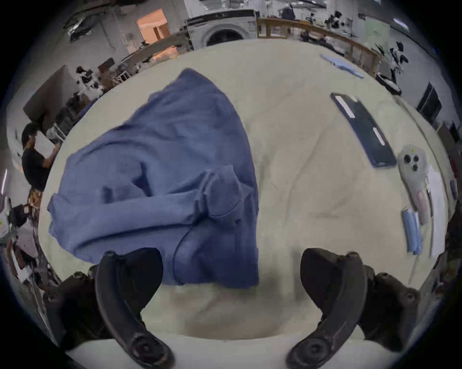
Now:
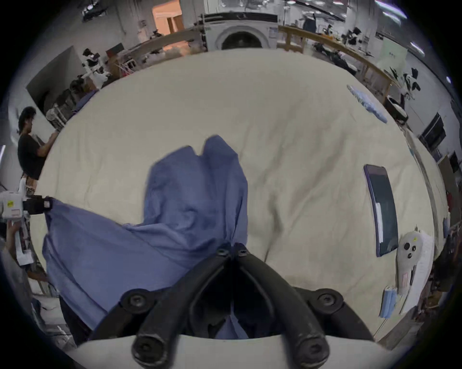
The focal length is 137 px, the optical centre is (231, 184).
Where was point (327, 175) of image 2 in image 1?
[288, 101]
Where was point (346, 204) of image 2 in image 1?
[313, 119]
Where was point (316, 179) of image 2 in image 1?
[276, 104]
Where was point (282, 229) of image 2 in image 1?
[244, 138]
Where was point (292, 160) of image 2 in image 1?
[252, 96]
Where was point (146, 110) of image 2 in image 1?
[139, 97]
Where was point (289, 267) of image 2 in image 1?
[256, 169]
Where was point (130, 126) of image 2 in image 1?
[126, 110]
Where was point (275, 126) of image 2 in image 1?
[239, 80]
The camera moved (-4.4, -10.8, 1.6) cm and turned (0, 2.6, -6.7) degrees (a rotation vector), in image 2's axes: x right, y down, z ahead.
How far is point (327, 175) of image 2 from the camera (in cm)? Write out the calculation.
Match in image 1: (288, 101)
Lens distortion: too large to triangulate
Estimated depth ≈ 16.9 cm
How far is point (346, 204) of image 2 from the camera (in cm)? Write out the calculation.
Match in image 1: (313, 119)
Lens distortion: too large to triangulate
Estimated depth ≈ 15.0 cm
